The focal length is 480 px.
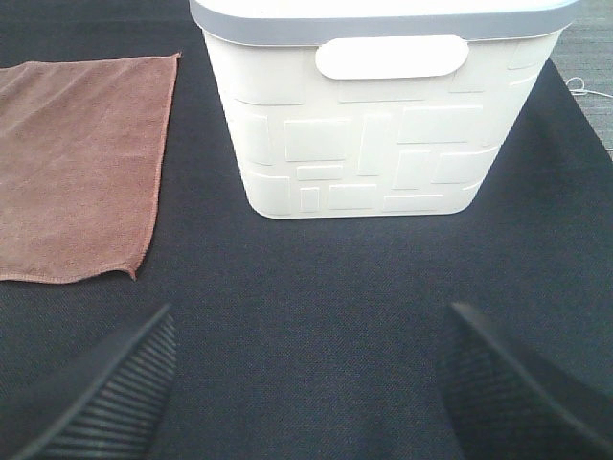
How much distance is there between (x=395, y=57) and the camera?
1.019 feet

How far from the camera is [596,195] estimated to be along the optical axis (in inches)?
18.71

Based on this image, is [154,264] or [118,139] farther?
[118,139]

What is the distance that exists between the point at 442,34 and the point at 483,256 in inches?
8.31

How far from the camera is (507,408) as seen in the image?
3.37 inches

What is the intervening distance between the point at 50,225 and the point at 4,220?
45mm

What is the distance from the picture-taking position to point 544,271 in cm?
41.9

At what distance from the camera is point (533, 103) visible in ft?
1.85

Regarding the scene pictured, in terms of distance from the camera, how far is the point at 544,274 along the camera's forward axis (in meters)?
0.42

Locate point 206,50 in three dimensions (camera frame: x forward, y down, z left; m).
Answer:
(0.628, -0.213, 0.131)

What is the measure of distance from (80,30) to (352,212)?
47.2cm

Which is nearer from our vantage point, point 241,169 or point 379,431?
point 379,431

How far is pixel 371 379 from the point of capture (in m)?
0.36

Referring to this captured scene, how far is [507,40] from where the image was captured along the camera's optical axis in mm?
307

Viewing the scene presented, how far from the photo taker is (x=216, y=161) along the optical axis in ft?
1.65

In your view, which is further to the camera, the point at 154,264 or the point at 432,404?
the point at 154,264

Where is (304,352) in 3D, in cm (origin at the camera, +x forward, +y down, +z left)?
(37.2, 10.7, 0.2)

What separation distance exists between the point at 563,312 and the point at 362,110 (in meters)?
0.23

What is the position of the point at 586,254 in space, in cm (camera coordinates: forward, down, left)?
(43.1, 3.6, -24.9)

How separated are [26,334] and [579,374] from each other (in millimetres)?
426

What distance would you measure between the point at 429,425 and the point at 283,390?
106mm

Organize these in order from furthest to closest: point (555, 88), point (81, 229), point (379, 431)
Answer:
point (555, 88) → point (81, 229) → point (379, 431)

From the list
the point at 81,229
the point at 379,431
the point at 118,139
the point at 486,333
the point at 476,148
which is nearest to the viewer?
the point at 486,333
